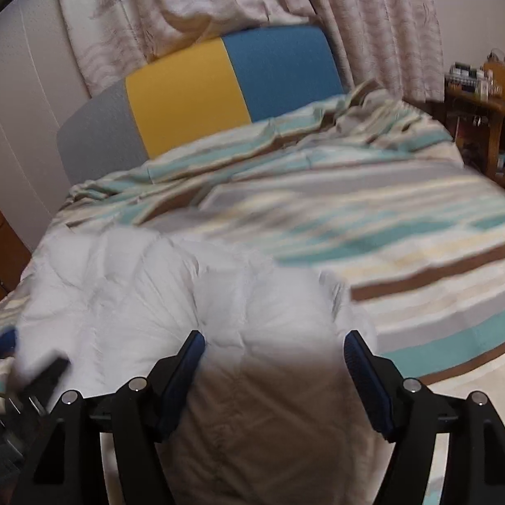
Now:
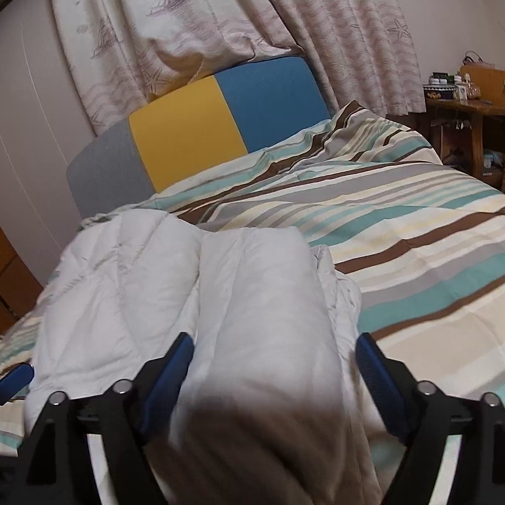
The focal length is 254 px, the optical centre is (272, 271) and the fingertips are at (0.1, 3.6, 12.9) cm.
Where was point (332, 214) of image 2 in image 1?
[351, 220]
